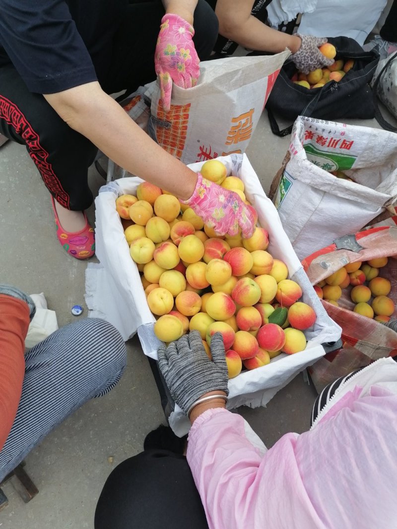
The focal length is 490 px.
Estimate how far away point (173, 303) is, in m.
0.90
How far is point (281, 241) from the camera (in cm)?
95.8
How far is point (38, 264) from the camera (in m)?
1.14
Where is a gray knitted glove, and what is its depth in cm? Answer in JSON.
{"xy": [193, 368], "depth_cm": 80.3}
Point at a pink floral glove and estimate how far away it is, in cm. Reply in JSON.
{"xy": [175, 56], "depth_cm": 94.1}
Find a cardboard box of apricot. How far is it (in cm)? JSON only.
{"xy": [208, 283], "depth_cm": 92.2}
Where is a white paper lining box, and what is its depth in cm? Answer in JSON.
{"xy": [136, 315], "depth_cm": 88.9}
